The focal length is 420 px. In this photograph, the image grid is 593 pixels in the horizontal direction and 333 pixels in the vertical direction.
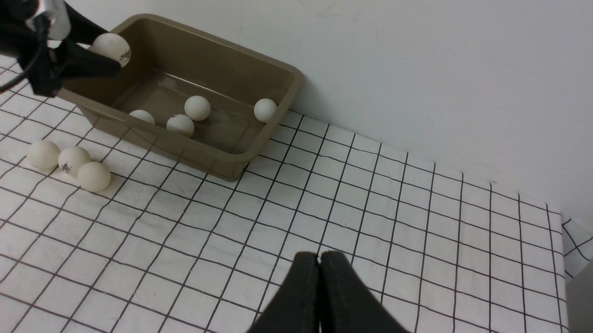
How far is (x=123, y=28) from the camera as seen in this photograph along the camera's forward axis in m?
0.661

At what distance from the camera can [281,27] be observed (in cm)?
63.1

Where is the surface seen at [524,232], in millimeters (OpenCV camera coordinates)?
(336, 91, 649)

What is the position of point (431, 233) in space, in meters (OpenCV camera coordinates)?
(0.186, 0.088, 0.621)

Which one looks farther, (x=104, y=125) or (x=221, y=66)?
(x=221, y=66)

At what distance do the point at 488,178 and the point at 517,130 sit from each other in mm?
109

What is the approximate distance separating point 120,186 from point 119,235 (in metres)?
0.079

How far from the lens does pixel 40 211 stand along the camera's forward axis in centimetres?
54.5

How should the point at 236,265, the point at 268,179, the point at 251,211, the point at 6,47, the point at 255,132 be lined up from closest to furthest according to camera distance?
the point at 6,47, the point at 236,265, the point at 251,211, the point at 268,179, the point at 255,132

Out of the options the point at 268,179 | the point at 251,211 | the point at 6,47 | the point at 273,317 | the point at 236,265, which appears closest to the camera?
the point at 273,317

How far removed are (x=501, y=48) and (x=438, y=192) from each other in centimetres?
23.5

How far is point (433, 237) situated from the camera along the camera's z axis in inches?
24.29

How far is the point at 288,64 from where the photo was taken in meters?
0.674

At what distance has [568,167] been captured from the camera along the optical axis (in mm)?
633

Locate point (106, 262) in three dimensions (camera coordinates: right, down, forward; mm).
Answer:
(-244, 108, 517)

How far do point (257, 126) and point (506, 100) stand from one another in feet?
1.239

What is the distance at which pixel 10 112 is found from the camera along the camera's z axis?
63.8 centimetres

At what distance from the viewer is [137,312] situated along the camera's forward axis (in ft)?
1.594

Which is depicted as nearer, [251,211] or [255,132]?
[251,211]

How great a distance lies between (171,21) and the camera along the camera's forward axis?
68.5 cm

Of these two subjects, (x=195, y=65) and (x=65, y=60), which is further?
(x=195, y=65)

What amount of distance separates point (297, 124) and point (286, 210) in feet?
0.589

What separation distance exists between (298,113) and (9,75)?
47.5 centimetres
